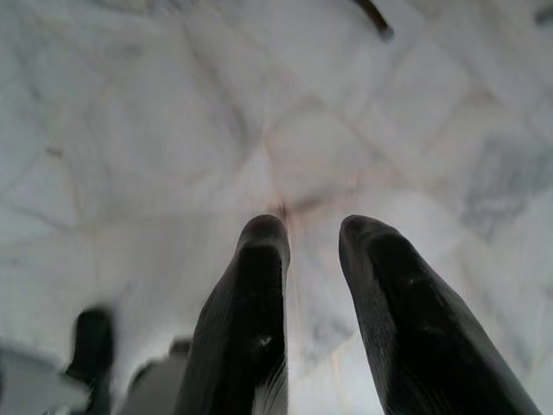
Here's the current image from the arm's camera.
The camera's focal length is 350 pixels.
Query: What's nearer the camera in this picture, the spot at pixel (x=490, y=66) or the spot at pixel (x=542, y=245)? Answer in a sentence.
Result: The spot at pixel (x=490, y=66) and the spot at pixel (x=542, y=245) differ in depth, and the closer of them is the spot at pixel (x=542, y=245).
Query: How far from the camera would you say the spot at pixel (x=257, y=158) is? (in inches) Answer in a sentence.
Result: From the viewpoint of this photo, the spot at pixel (x=257, y=158) is 27.5 in away.
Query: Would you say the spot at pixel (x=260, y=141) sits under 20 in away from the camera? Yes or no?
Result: No
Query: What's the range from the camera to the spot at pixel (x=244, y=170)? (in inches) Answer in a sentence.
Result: From the viewpoint of this photo, the spot at pixel (x=244, y=170) is 27.4 in away.
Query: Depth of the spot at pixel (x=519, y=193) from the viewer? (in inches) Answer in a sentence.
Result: Along the camera's viewing axis, the spot at pixel (x=519, y=193) is 28.5 in out.
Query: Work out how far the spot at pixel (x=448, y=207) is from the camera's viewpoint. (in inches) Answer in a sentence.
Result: Seen from the camera, the spot at pixel (x=448, y=207) lies at a depth of 27.6 in.
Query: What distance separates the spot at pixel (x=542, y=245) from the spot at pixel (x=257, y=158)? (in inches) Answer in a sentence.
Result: The actual distance between the spot at pixel (x=542, y=245) and the spot at pixel (x=257, y=158) is close to 23.2 in.
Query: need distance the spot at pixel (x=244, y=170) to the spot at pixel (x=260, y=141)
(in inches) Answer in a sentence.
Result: In the real scene, the spot at pixel (x=244, y=170) and the spot at pixel (x=260, y=141) are separated by 2.7 in, point to point.
